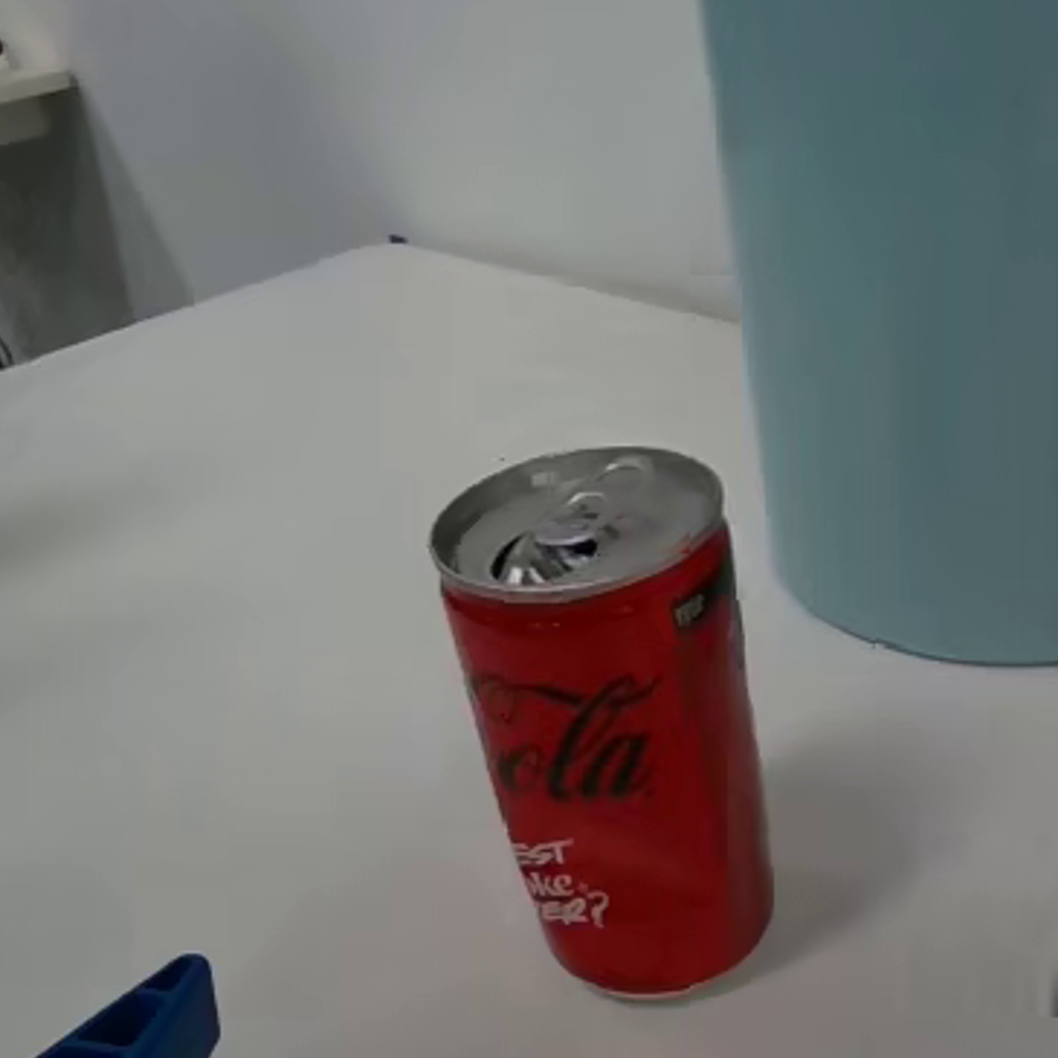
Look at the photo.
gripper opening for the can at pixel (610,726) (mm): 49
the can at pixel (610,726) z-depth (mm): 194
